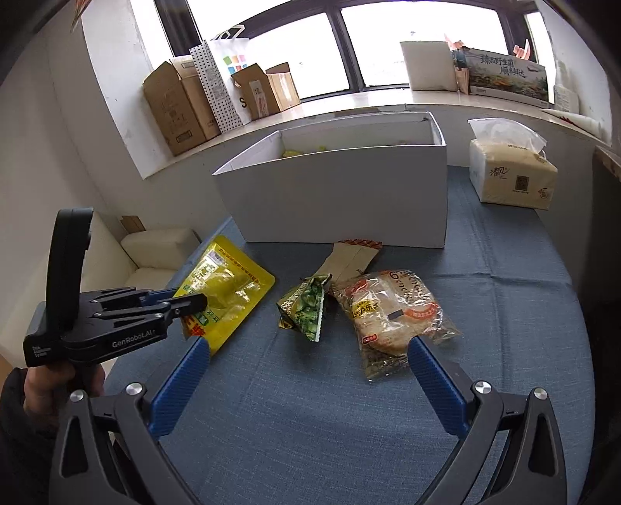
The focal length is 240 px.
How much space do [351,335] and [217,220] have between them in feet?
2.197

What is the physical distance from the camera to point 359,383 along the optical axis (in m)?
0.169

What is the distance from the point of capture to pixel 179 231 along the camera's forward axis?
0.825 m

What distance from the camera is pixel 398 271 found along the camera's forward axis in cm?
21.1

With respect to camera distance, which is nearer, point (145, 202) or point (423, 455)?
point (423, 455)

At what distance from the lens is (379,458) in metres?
0.121

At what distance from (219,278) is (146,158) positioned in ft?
2.791

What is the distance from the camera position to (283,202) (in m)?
0.279

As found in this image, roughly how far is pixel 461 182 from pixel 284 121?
1.269ft

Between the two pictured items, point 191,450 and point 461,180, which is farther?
point 461,180

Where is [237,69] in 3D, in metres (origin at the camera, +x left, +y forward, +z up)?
(0.264, 0.650, 0.766)

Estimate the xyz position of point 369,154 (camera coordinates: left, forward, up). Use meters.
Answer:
(-0.059, 0.198, 0.107)

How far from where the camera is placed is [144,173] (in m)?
0.726

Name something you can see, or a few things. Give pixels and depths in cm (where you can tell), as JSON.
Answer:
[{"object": "green pea packet", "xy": [307, 309], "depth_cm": 19.6}, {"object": "tissue pack", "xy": [512, 171]}, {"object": "printed carton", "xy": [505, 76]}, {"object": "brown wrapper", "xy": [351, 258], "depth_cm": 24.7}, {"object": "clear bread packet", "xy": [392, 311]}, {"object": "white open box", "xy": [334, 194], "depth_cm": 24.6}]

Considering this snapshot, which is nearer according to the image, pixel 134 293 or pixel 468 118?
pixel 134 293

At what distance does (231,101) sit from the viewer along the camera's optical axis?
659 mm

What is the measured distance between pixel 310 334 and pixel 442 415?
12.7 centimetres

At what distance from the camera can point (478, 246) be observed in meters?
0.224
